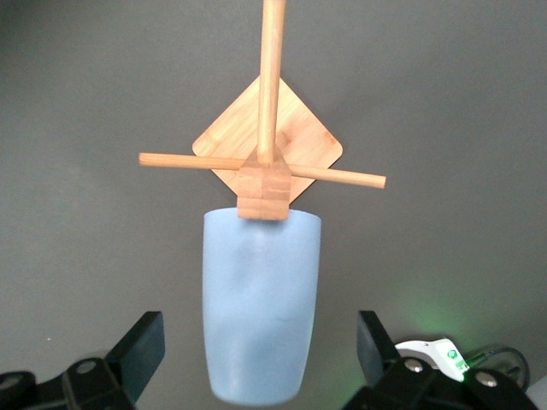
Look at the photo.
The depth of the surface at (459, 133) is 486 mm.
Straight-line distance, the cup at (261, 299) to the surface at (21, 187): 484 mm.
The distance between the camera and the cup at (261, 299) comes out to 174 mm.
The surface at (311, 368) and the surface at (510, 97) sit about 530 mm from each other.
